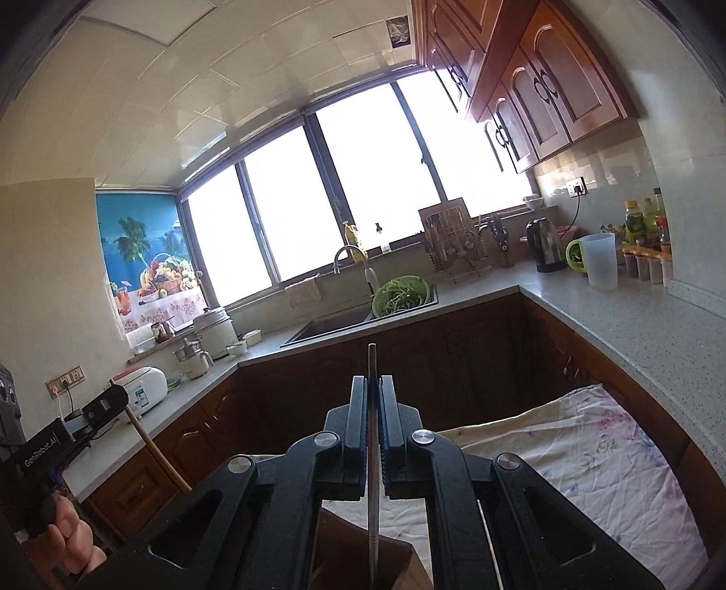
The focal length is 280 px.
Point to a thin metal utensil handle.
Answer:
[373,477]

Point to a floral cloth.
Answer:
(590,463)

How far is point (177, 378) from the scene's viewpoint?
52.12 inches

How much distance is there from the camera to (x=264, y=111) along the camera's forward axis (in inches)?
58.98

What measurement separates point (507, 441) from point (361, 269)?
1.408 meters

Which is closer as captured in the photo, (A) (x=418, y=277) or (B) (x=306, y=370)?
(B) (x=306, y=370)

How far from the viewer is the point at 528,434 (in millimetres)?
368

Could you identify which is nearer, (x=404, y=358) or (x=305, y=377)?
(x=404, y=358)

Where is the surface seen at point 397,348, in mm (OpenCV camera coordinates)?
(121, 157, 1186)

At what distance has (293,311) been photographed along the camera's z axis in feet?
6.081

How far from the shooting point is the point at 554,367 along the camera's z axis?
787mm

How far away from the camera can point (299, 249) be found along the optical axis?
196.2 cm

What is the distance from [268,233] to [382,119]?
1.187 metres

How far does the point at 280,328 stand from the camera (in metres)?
1.902

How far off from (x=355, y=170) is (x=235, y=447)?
182.7 centimetres

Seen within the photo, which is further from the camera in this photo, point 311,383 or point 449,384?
point 311,383

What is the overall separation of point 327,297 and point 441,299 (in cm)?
81.3

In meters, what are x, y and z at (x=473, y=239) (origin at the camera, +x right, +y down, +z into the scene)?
(0.547, -0.373, 1.353)

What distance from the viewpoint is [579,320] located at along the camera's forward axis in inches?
21.56

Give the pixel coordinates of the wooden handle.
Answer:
(154, 449)
